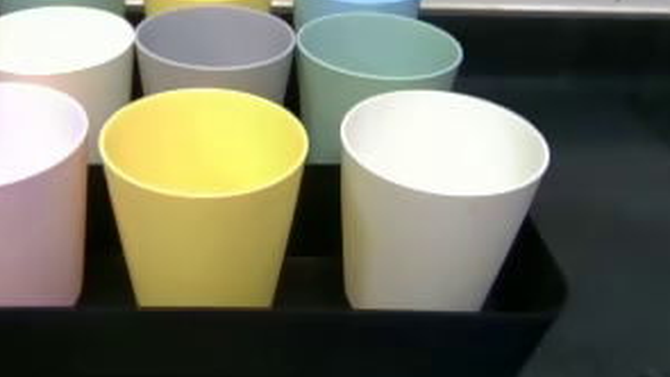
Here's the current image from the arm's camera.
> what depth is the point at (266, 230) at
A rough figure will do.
26 centimetres.
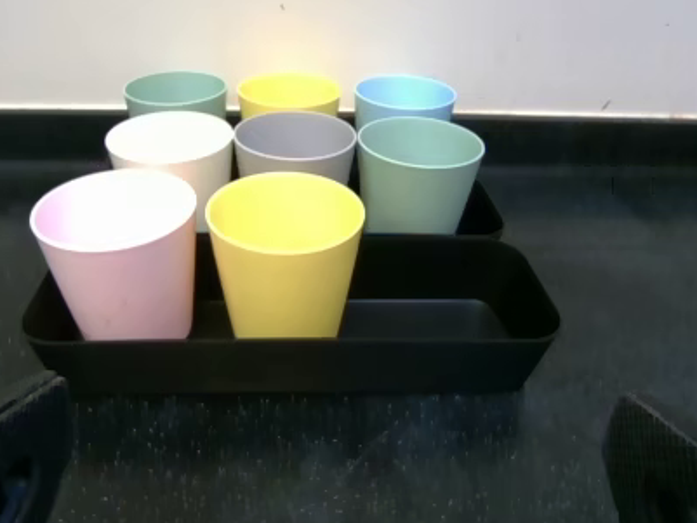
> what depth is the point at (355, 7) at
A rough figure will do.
43 centimetres.
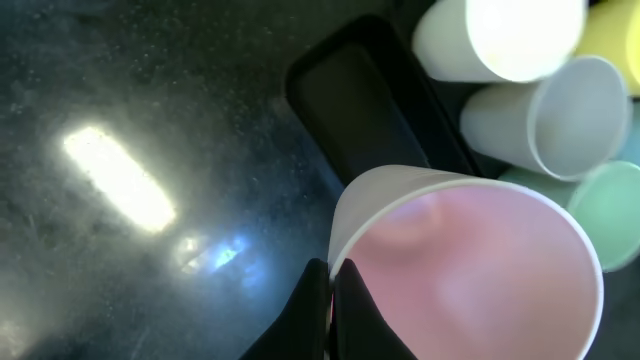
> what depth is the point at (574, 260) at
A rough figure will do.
10 centimetres.
